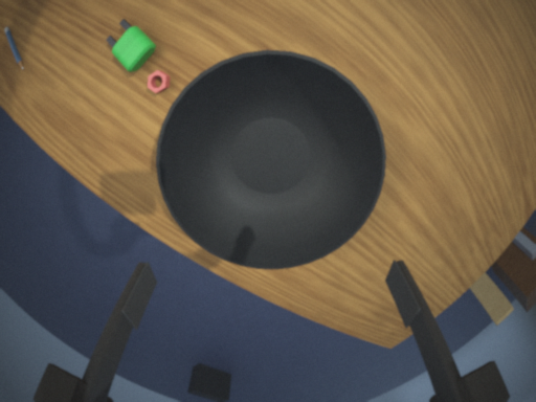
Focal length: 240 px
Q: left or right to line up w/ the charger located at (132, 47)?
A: left
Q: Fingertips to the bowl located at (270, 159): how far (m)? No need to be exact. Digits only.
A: 0.15
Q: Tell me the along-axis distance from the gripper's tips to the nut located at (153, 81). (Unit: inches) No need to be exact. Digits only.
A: 6
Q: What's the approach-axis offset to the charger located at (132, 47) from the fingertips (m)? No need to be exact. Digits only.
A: 0.14
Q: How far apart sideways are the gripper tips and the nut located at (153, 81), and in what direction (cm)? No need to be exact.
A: 11 to the left
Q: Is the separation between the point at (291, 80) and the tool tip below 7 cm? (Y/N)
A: N.
